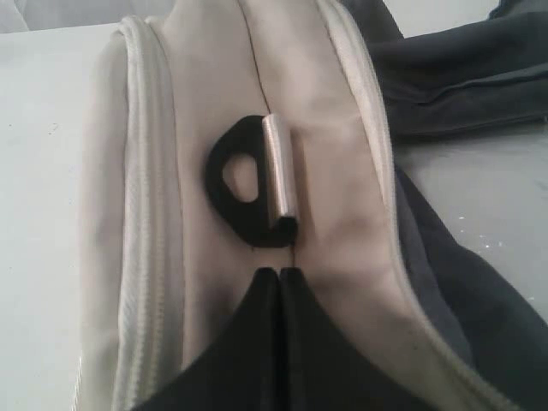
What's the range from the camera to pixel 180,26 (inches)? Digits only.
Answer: 7.7
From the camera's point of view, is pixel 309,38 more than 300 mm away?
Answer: No
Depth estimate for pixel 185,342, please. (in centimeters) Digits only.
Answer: 11.0
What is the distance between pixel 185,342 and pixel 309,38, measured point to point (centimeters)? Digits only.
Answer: 15.2
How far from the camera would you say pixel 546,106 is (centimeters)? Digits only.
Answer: 28.3
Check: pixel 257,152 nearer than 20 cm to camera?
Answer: Yes
